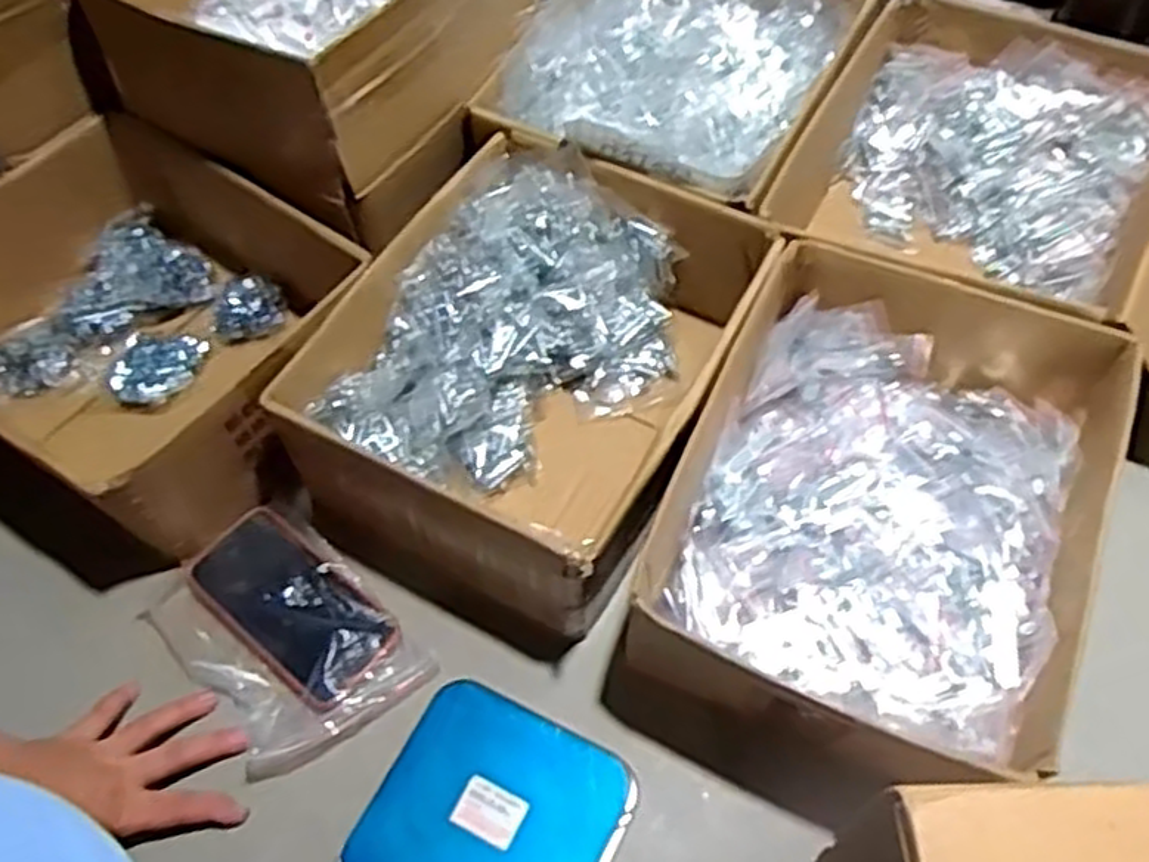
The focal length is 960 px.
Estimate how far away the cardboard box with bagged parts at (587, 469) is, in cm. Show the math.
Edge pixels: (625, 168), (399, 580)
Physical size: about 35.3 cm
Size in the image = sqrt((625 - 399)^2 + (580 - 168)^2) = 470 px
Depth = focal length * physical size / size in the image = 960 * 35.3 / 470 = 72.1 cm
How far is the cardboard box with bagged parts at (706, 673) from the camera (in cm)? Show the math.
Edge pixels: (969, 287), (829, 757)
Physical size: about 32.9 cm
Size in the image = sqrt((969 - 829)^2 + (757 - 287)^2) = 490 px
Depth = focal length * physical size / size in the image = 960 * 32.9 / 490 = 64.5 cm
